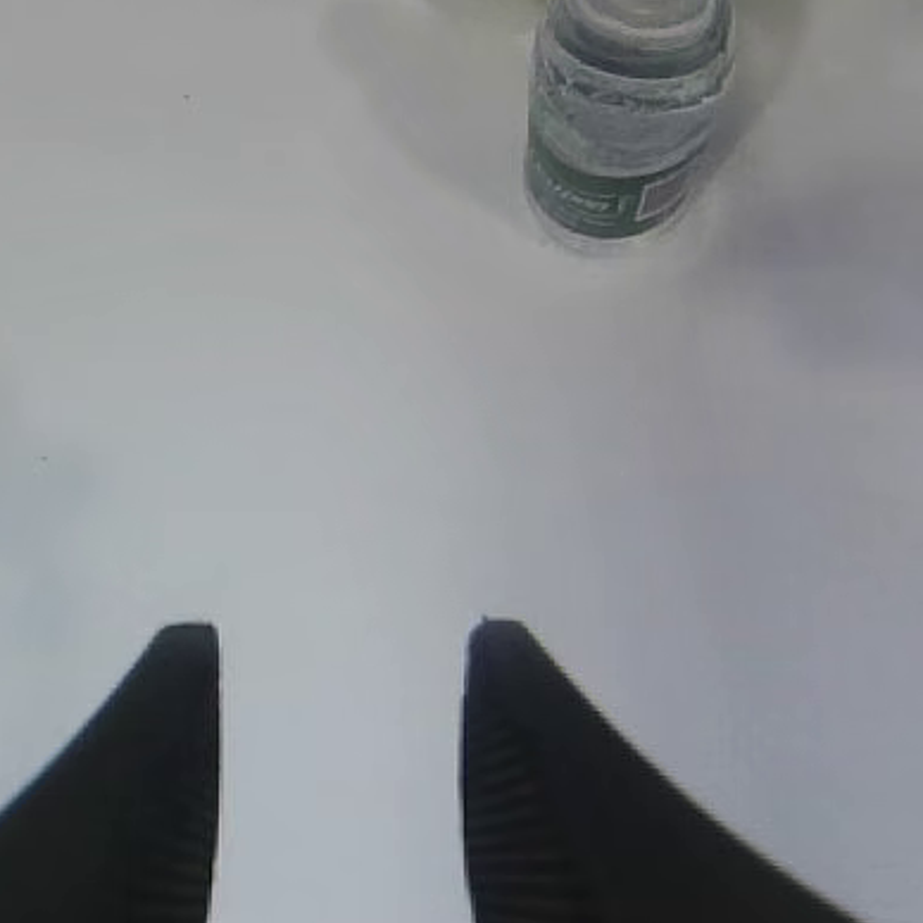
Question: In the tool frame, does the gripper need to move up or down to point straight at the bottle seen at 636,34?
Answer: Up.

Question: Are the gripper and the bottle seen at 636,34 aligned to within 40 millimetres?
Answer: No

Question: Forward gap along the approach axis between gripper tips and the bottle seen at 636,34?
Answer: Approx. 22.5 centimetres.

